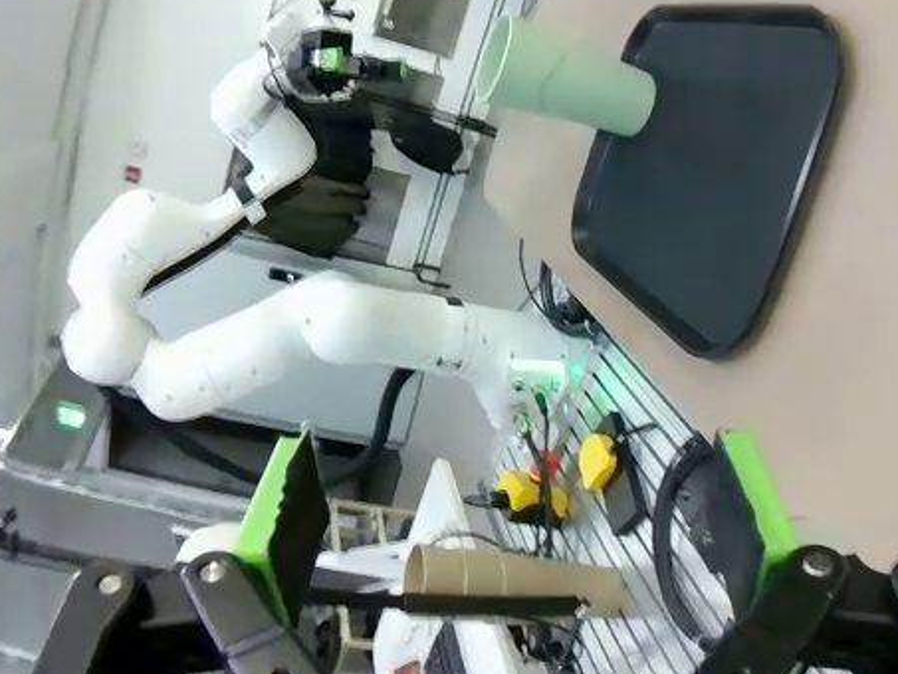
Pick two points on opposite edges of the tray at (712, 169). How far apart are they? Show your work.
Physical size ≈ 26.3 cm
Edges: (652, 318), (758, 6)
Apparent size = sqrt((758 - 652)^2 + (318 - 6)^2) = 330 px
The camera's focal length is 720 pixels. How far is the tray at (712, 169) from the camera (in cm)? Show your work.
Depth = focal length * physical size / apparent size = 720 * 26.3 / 330 = 57.4 cm
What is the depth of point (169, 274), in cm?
100.1
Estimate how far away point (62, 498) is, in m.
3.038
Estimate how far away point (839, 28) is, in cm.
44.0
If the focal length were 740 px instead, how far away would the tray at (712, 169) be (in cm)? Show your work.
Depth = focal length * physical size / apparent size = 740 * 26.3 / 330 = 59.0 cm
